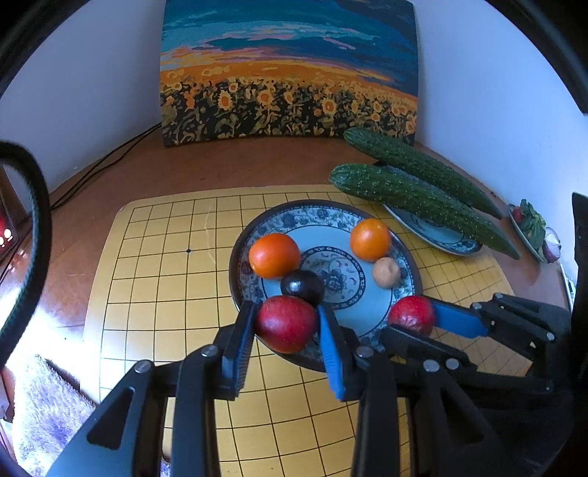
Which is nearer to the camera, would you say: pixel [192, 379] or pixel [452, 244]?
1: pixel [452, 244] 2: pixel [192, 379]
2: pixel [192, 379]
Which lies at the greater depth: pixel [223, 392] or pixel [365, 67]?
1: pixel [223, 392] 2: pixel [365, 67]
2: pixel [365, 67]
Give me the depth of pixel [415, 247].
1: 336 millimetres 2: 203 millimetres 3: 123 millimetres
2: 203 millimetres
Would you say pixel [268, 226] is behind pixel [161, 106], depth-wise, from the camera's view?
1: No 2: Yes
1: No
